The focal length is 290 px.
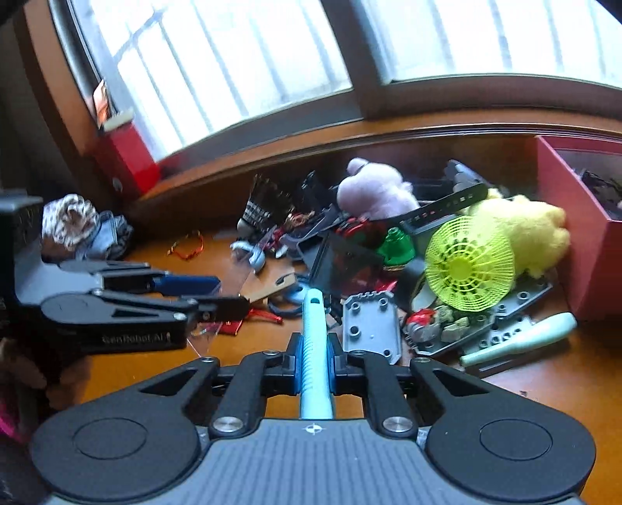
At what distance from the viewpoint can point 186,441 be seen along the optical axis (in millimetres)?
48

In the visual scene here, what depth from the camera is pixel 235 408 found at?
0.063 metres

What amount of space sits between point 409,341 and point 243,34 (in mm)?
661

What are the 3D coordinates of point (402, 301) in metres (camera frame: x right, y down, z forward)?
(0.067, 0.023, 0.213)

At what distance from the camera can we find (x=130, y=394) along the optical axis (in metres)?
0.060

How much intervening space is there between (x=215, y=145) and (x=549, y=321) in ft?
2.113

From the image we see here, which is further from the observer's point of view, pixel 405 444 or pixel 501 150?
pixel 501 150

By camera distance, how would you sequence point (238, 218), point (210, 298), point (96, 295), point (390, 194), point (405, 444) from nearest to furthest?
point (405, 444), point (96, 295), point (210, 298), point (390, 194), point (238, 218)

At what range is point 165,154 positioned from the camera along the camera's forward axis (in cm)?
67.9

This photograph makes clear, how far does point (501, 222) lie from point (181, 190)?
518 mm

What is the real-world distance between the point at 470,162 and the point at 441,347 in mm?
228

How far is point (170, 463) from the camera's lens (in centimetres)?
4.1

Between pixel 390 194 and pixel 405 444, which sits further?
pixel 390 194

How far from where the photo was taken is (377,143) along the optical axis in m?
0.320

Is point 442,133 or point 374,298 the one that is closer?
point 374,298

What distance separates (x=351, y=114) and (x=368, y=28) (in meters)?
0.153

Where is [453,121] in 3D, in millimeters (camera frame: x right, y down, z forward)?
(168, -181, 288)

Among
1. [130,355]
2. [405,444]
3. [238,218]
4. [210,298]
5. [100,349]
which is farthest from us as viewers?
[238,218]

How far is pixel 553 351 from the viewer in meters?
0.155

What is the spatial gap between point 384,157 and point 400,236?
13.2 centimetres

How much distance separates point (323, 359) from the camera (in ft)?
0.378

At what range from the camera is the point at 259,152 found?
44.6cm

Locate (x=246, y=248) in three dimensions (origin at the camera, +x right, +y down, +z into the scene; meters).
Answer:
(-0.089, -0.030, 0.374)
